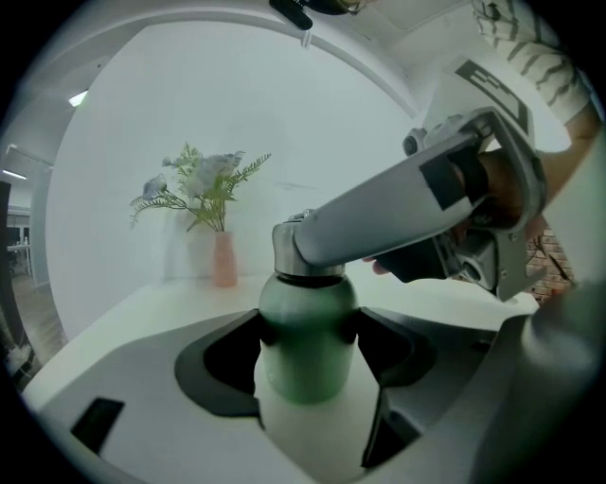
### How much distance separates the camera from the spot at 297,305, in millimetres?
84 mm, roughly.

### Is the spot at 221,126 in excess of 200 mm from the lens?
Yes

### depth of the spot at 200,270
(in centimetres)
Somewhere near 33.9 cm.

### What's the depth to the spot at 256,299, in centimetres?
Depth: 27.0 cm.

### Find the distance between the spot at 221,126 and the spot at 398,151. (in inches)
39.4 in or so.

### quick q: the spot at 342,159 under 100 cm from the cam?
Yes

